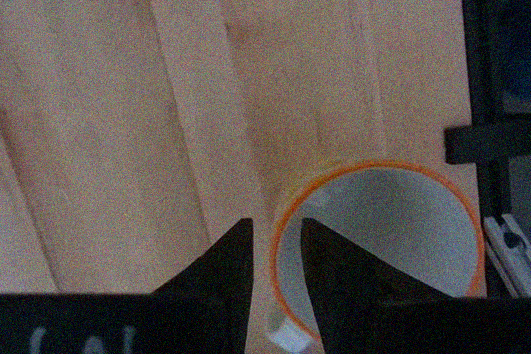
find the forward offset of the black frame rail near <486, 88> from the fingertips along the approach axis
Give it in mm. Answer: 127 mm
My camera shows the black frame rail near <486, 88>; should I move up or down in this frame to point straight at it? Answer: up
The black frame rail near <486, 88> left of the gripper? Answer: no
